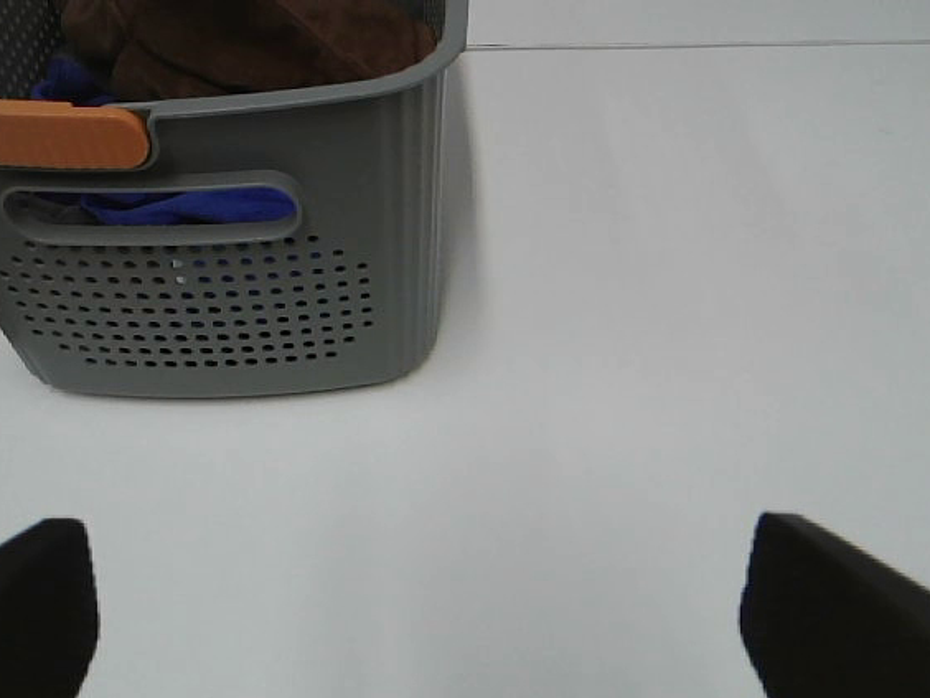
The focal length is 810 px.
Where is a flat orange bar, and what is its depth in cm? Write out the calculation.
Pixel: (20, 134)
Endpoints: (20, 168), (24, 100)
Size in the image = sqrt((24 - 20)^2 + (168 - 100)^2) = 68 px
Actual size ≈ 2.6 cm
Depth = focal length * actual size / size in the image = 810 * 2.6 / 68 = 31.0 cm
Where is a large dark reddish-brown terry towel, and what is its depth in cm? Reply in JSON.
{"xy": [261, 40], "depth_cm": 47.4}
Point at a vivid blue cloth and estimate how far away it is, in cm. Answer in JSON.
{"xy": [195, 205], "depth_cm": 36.6}
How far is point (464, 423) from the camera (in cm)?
43.7
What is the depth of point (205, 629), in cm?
36.6
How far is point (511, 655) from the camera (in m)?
0.355
